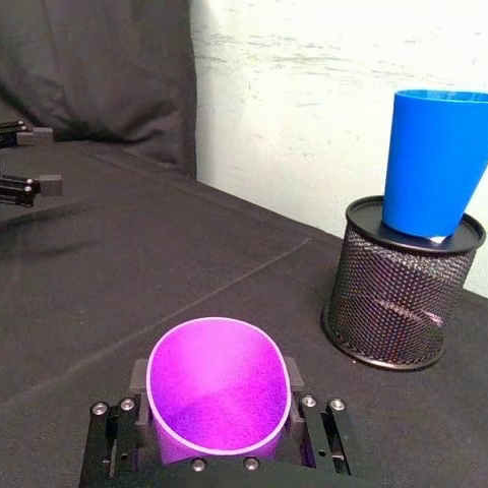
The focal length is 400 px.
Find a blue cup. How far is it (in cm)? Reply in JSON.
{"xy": [446, 132], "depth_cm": 21.3}
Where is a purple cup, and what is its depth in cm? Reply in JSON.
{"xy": [219, 383], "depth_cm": 17.1}
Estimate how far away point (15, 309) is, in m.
0.339
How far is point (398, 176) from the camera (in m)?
0.243
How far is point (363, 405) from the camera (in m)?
0.252
